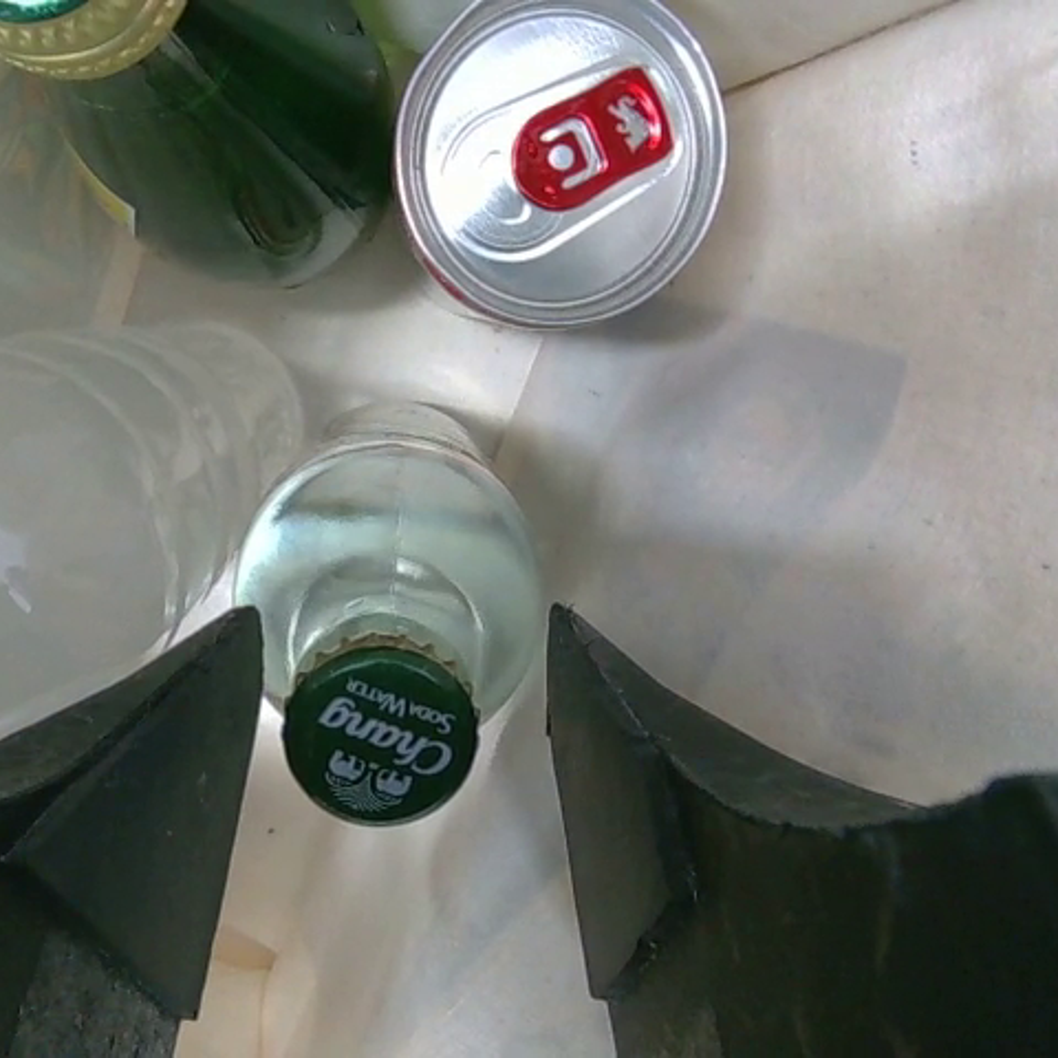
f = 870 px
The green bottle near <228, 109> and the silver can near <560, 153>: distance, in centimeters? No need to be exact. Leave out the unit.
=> 5
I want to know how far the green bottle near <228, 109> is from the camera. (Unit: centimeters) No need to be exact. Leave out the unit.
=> 13
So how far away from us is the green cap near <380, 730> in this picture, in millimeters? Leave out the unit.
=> 118
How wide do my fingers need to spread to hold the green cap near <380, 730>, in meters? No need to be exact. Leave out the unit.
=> 0.03
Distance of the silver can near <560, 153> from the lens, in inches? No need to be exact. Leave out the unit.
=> 5
